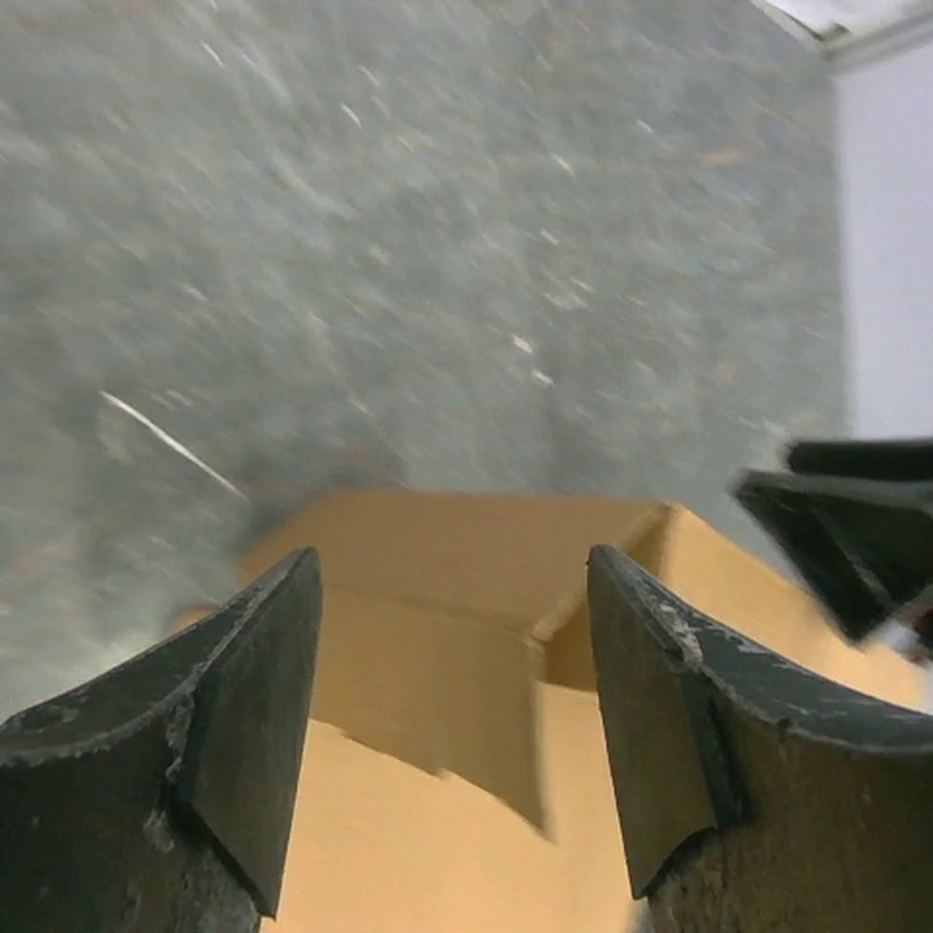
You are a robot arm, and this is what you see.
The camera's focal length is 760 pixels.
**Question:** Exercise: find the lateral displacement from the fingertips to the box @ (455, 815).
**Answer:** right by 2 mm

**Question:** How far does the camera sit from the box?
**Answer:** 407 mm

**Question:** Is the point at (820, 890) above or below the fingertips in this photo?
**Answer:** below

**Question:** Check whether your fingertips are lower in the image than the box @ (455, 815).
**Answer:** no

